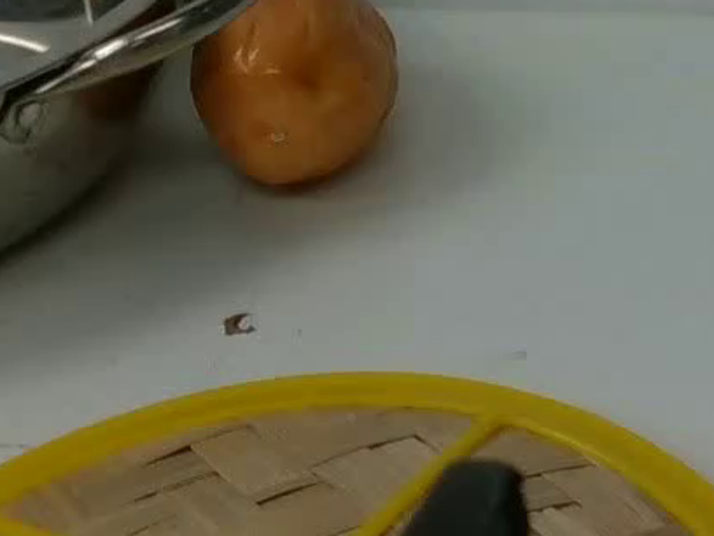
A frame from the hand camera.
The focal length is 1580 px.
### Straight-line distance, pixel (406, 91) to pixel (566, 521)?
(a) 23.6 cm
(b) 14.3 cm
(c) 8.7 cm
(a)

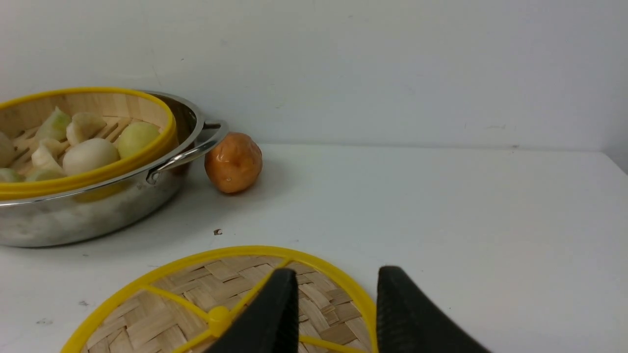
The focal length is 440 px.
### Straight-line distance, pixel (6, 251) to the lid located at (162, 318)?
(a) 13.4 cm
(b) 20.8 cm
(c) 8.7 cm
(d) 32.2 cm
(b)

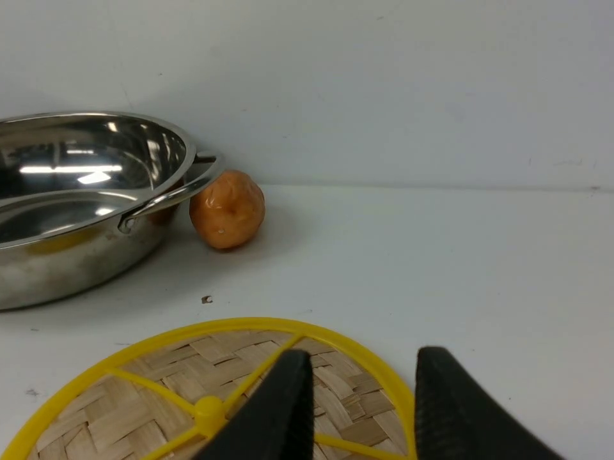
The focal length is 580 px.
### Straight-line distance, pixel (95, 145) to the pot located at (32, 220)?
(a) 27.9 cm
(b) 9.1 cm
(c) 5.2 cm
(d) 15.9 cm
(b)

